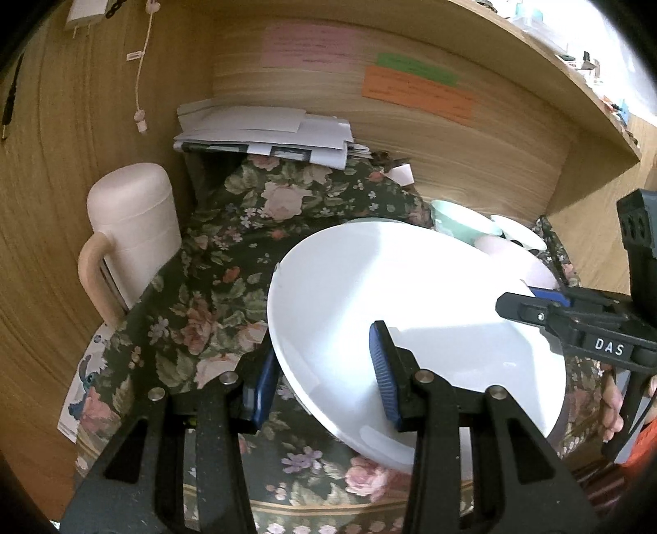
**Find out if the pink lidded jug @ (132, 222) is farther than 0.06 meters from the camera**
Yes

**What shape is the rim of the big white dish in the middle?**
The rim of the dish is round.

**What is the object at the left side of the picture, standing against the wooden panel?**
It is a pale jug with a tan handle.

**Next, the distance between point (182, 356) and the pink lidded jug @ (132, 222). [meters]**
0.128

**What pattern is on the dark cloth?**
flowers and leaves

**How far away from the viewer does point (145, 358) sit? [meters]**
0.151

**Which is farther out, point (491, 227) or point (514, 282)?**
point (491, 227)

